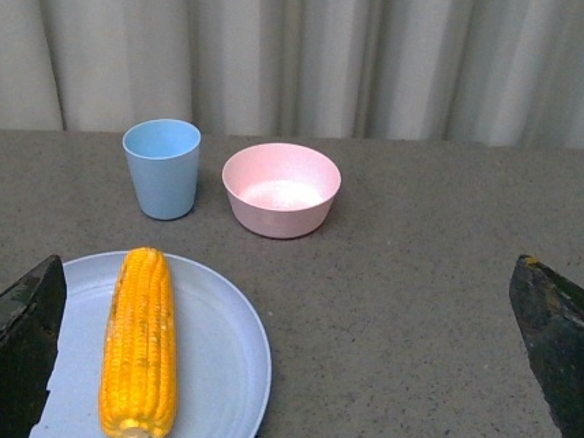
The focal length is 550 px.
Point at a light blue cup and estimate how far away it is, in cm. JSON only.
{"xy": [160, 178], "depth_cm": 52.6}
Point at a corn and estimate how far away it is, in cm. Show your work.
Location: (139, 366)
Edges: (105, 345), (175, 345)
Span in the image = 175 − 105 = 70 px
Physical span ≈ 4.7 cm
Depth = focal length × physical span ÷ span in the image = 550 × 4.7 ÷ 70 = 36.9 cm
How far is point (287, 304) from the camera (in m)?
0.461
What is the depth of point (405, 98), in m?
0.696
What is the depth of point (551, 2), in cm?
61.6
